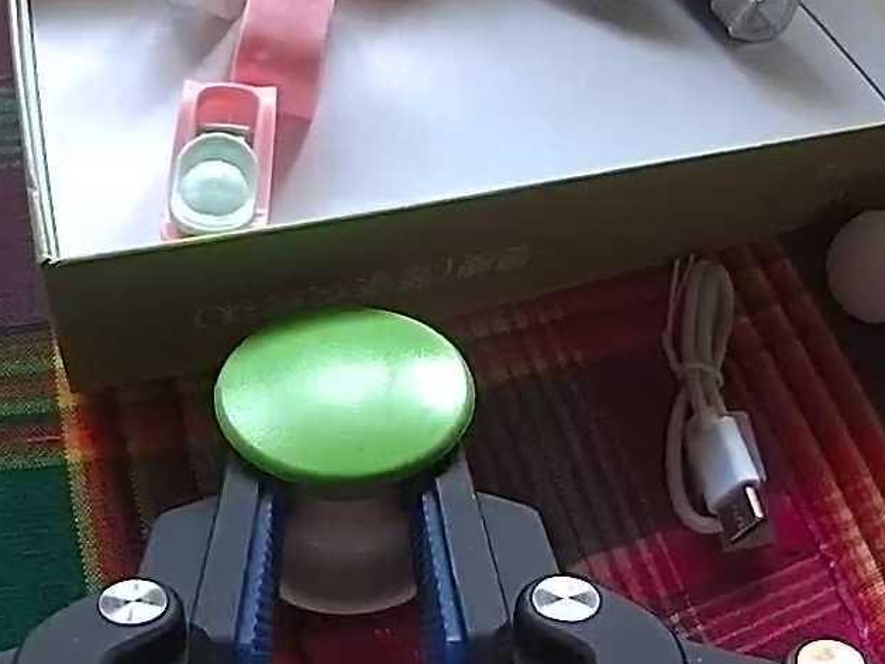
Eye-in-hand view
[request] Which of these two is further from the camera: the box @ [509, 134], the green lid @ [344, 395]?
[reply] The box is further.
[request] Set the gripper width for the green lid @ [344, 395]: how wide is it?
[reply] It measures about 3cm.
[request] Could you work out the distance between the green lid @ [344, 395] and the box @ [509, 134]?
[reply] I get 10cm.
